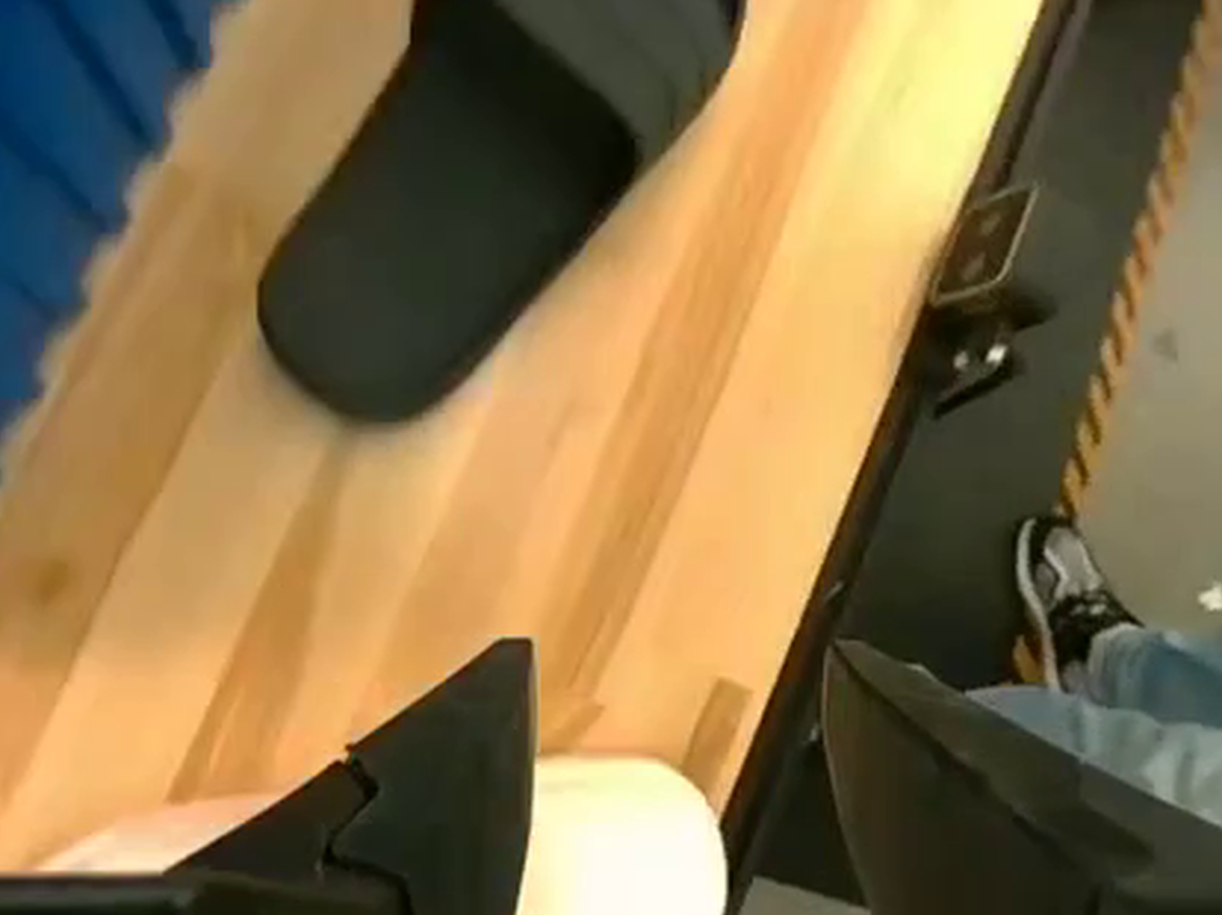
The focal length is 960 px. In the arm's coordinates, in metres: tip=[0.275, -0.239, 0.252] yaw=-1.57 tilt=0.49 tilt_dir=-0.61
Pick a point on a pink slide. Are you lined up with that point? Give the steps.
Pink slide: pixel (618, 860)
Spot straight below the gripper: (431, 598)
Error right in the image ≈ 0.060 m
Error up in the image ≈ -0.089 m
Image right, in the arm's axes = (cos(yaw), sin(yaw)) = (cos(-1.57), sin(-1.57)) = (0.001, -1.000)
Image up, in the arm's axes = (-sin(yaw), cos(yaw)) = (1.000, 0.001)
Move = error right * image right + error up * image up = 0.060 * (0.001, -1.000) + (-0.089) * (1.000, 0.001) = (-0.089, -0.060) m
New position = tip + move = (0.275, -0.239) + (-0.089, -0.060) = (0.186, -0.299) m
Length of the move = sqrt((-0.089)^2 + (-0.060)^2) = 0.107 m
Lined up (within 0.02 m)? 0.107 >= 0.02, so no
